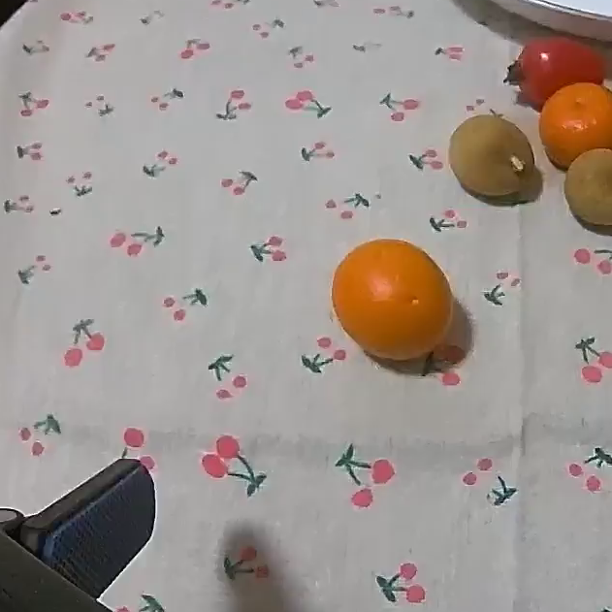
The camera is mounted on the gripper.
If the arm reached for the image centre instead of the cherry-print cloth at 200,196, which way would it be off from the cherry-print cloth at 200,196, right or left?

Right.

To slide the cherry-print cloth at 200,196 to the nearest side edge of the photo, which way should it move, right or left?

Left.

